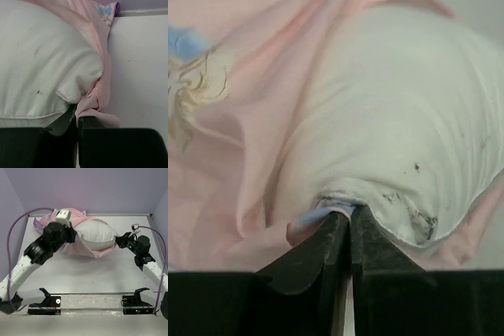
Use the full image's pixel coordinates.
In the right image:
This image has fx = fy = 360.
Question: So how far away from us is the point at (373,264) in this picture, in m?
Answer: 0.085 m

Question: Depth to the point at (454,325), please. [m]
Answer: 0.031 m

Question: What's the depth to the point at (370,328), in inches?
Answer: 1.3 in

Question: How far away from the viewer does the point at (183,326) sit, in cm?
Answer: 3.3 cm

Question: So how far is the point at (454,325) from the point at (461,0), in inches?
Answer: 32.6 in

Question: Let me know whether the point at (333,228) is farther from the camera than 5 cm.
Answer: Yes

